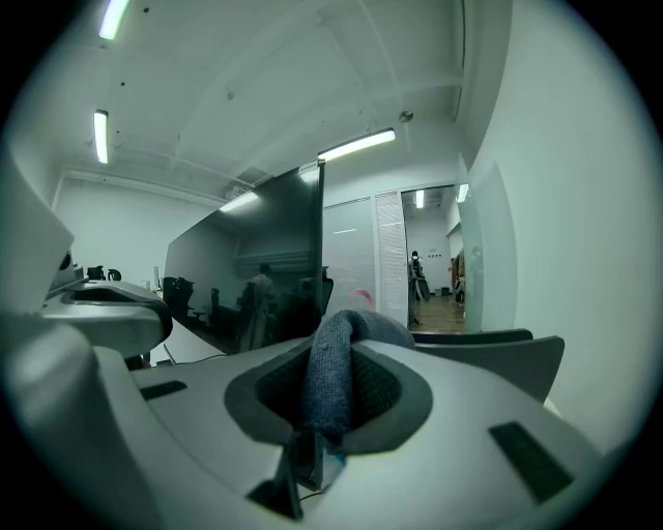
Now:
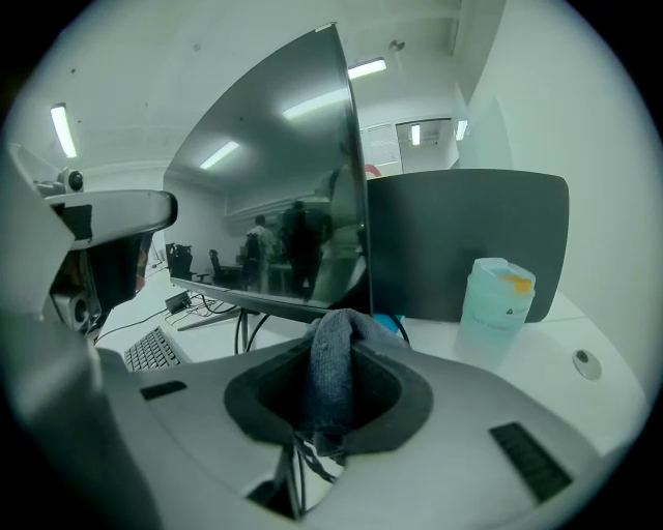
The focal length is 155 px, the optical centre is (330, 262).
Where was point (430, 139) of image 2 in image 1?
[433, 201]
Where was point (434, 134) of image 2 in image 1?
[437, 196]
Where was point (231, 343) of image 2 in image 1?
hidden
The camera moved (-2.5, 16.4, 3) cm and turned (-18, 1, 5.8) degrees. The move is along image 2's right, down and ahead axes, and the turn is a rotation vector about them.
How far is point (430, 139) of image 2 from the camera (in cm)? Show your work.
Match in image 1: (433, 201)
Lens distortion: too large to triangulate
Depth by eye ≈ 343.3 cm
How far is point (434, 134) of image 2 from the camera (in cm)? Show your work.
Match in image 1: (437, 196)
Lens distortion: too large to triangulate
Depth by eye ≈ 319.9 cm
